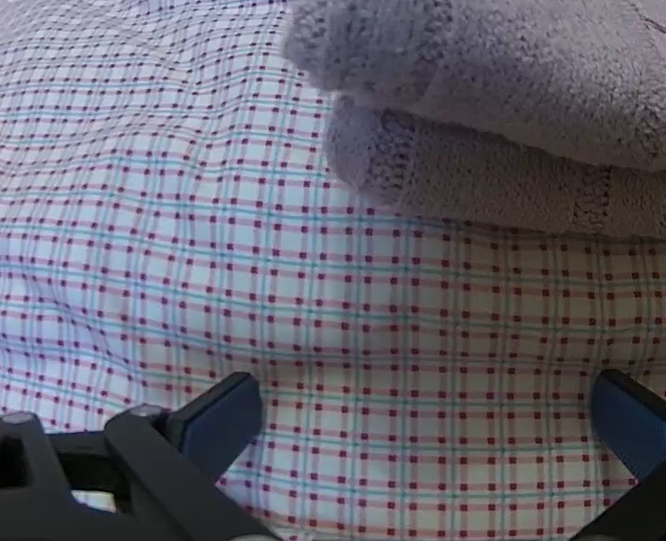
The front-to-back separation from point 437,440 back to point 219,53 is two inches.
In terms of distance to the camera, between point 232,149 and point 344,71 the larger belongs to point 232,149.
Point 396,318 appears at a camera distance of six inches.
